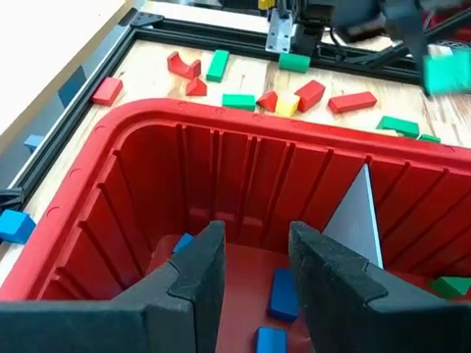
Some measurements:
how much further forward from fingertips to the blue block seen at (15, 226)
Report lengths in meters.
0.237
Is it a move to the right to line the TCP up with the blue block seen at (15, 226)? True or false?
false
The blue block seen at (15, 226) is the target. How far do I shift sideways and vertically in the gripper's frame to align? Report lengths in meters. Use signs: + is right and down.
[-0.266, 0.126]
